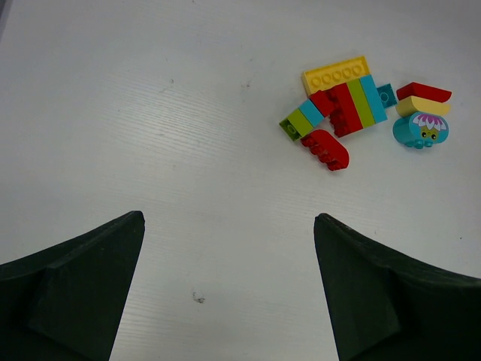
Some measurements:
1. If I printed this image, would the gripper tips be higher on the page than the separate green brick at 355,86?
no
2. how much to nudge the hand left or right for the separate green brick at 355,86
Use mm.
153 to the right
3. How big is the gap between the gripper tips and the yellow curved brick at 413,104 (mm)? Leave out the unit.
359
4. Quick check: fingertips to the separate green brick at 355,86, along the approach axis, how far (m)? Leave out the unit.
0.250
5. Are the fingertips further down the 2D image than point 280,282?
no
